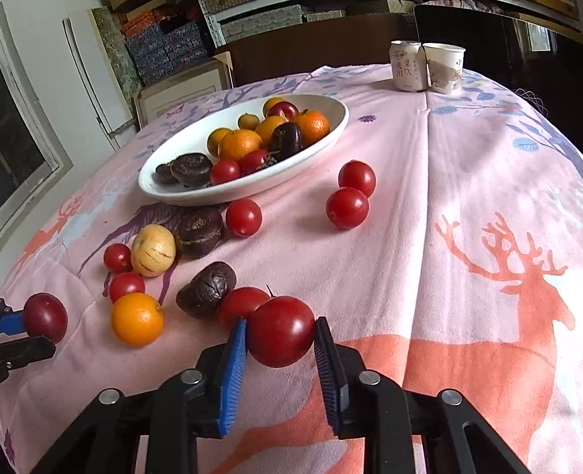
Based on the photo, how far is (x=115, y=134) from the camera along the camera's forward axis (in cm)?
129.7

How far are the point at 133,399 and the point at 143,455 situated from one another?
0.07 metres

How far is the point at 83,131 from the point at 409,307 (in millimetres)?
1633

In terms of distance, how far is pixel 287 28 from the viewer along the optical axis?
994 mm

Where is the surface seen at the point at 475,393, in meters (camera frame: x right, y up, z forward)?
(0.089, -0.072, 0.094)

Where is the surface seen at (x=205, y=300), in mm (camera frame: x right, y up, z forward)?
(-48, -35, 147)

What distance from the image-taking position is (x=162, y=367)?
0.477 ft

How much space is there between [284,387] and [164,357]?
82 millimetres

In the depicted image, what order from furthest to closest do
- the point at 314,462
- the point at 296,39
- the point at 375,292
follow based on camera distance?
the point at 296,39
the point at 375,292
the point at 314,462

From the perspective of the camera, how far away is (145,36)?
1.14 m

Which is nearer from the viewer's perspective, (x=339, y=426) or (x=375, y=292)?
(x=339, y=426)

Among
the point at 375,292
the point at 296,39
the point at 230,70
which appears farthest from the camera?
the point at 230,70

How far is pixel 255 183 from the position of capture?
220mm

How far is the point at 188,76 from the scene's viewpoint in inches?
46.76

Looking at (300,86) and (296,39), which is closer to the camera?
(300,86)

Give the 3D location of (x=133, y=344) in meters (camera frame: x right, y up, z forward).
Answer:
(-0.102, -0.068, 0.148)

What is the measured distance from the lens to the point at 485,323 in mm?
119

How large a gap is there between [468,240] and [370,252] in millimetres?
71

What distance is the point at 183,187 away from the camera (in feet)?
0.96

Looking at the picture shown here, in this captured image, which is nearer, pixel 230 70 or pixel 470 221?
pixel 470 221

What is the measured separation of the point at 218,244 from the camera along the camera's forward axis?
0.22 m

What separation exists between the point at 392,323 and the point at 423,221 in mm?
85

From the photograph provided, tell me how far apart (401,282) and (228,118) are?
0.36m
